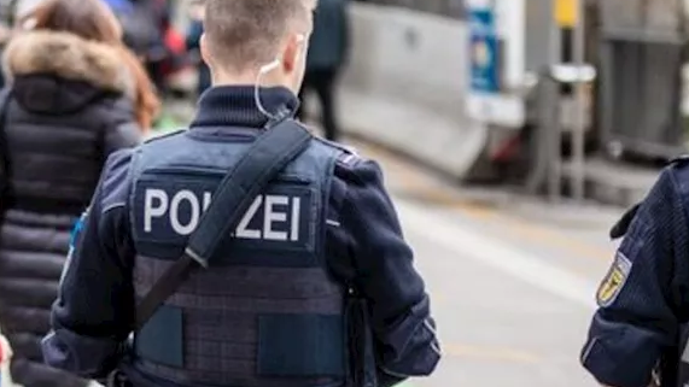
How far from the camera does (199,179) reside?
14.1ft

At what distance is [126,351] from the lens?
446 centimetres

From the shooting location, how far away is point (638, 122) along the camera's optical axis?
19.5 meters

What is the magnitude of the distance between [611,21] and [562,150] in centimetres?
124

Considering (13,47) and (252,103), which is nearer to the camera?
(252,103)

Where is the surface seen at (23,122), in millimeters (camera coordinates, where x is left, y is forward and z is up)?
(969, 7127, 216)

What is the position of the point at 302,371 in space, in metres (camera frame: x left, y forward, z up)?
(0.08, 4.26, -0.32)

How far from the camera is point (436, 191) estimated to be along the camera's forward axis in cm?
1949

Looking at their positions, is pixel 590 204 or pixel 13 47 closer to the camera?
pixel 13 47

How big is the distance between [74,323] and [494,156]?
51.0 ft

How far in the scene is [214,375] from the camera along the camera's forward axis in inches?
168

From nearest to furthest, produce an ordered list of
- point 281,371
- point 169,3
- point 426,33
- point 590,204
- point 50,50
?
1. point 281,371
2. point 50,50
3. point 590,204
4. point 426,33
5. point 169,3

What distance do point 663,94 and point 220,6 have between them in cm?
1500

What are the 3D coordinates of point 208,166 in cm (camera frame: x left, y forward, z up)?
(25, 429, 5)

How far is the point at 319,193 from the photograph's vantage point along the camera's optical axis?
4243 millimetres

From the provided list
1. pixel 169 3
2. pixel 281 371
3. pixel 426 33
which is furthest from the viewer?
pixel 169 3

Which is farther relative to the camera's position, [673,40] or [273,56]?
[673,40]

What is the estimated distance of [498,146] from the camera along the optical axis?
783 inches

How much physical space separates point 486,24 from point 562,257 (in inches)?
170

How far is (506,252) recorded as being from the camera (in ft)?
50.3

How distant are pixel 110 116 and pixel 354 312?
289 centimetres

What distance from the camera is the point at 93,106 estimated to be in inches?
279

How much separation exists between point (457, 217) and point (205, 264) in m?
13.3
